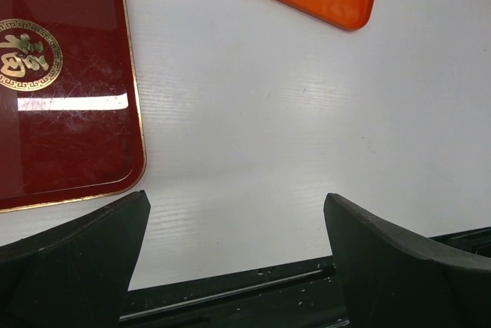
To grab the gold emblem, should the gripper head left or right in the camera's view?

left

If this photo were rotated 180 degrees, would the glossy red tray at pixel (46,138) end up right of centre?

yes

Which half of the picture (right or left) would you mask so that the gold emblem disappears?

left

